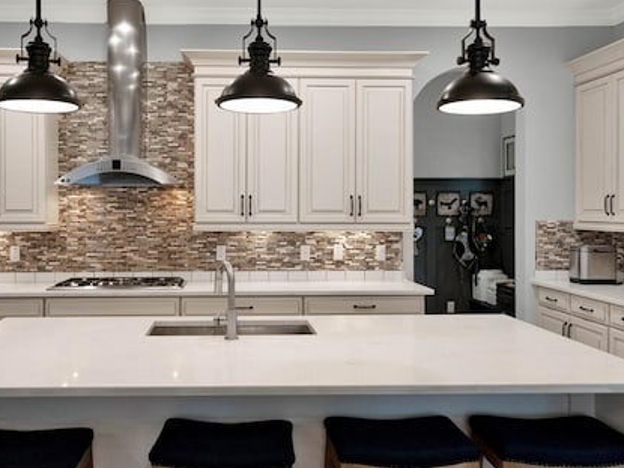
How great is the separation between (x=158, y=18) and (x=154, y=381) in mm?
3330

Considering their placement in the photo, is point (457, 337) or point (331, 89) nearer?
point (457, 337)

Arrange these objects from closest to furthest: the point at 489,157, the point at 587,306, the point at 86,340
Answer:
the point at 86,340
the point at 587,306
the point at 489,157

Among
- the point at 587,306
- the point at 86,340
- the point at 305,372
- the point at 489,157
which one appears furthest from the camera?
the point at 489,157

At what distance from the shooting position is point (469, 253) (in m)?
7.00

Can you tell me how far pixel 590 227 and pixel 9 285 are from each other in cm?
424

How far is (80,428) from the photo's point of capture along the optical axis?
2070 mm

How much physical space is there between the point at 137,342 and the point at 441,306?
205 inches

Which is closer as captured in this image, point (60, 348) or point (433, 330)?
point (60, 348)

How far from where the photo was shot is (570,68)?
4.71 metres

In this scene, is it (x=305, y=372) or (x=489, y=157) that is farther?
(x=489, y=157)

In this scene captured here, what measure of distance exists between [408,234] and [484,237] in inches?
99.3

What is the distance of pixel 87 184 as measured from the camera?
3.95 m

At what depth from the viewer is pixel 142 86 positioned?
4194 mm

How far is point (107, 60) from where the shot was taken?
415 centimetres

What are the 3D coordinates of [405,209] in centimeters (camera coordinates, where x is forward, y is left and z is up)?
(438, -66, 18)

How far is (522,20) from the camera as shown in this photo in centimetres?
469

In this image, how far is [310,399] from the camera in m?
2.23

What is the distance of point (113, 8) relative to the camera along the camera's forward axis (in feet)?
13.2

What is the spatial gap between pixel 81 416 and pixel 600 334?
3.18m

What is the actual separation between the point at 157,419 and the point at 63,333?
0.65 metres

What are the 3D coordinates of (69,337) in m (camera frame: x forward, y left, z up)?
(2.41, 1.00, -0.43)

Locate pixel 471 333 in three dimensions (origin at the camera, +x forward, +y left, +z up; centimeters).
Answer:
(265, -67, -42)
